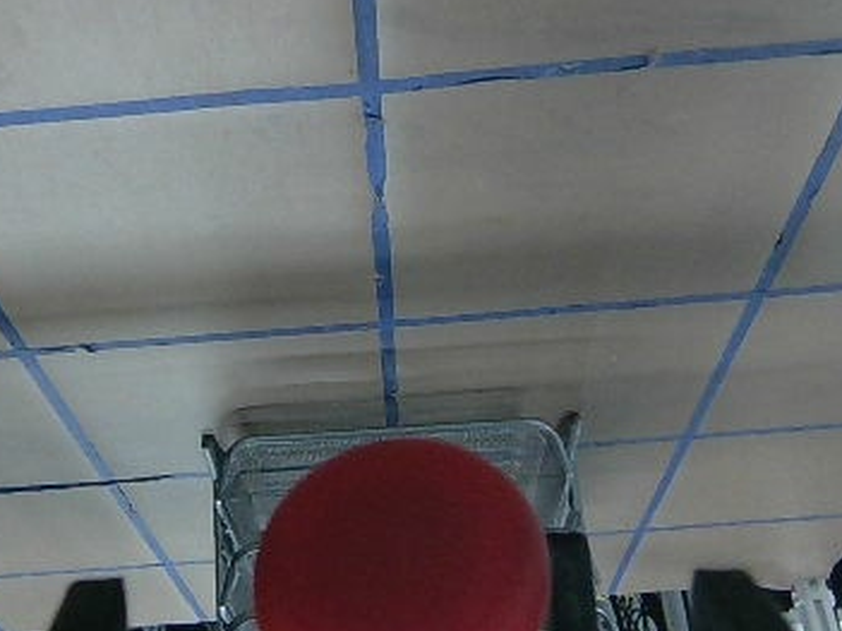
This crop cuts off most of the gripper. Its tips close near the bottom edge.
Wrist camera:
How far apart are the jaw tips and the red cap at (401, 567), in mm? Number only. 22
